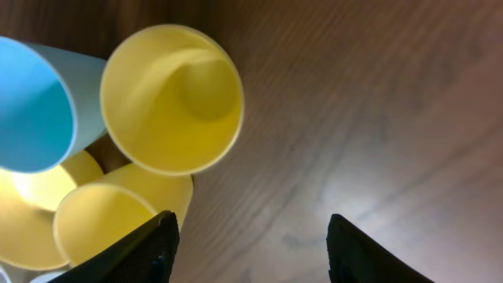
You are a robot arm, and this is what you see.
[request] Give the sideways, vertical and forward/back distances from the fingertips to the blue cup located at [51, 120]. (in centimeters) Return JSON. Count right and down and forward as positive.
[reply] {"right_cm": -13.7, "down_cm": -1.1, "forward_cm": 9.1}
[request] Give the sideways, vertical and forward/back distances from the fingertips to the yellow cup located at [174, 102]. (in centimeters) Return JSON. Positive means right and down and forward.
[reply] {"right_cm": -5.8, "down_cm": -1.6, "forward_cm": 11.8}
[request] Check whether the yellow bowl located at [32, 192] sits less than 50 cm away from the jaw tips. Return JSON.
[reply] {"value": true}
